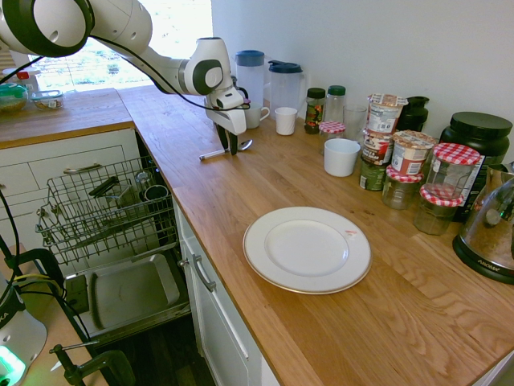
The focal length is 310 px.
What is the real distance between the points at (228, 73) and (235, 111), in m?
0.11
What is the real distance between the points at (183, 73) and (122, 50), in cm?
18.7
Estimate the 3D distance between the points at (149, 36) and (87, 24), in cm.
17.0
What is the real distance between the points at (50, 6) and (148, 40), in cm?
22.5
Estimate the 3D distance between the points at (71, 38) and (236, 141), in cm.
56.7
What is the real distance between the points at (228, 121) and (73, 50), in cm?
48.5
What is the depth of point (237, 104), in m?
0.88
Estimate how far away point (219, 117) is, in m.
0.96
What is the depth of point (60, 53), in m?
0.46
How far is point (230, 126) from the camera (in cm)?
91.3
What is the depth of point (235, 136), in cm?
96.4
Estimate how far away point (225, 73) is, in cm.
86.4
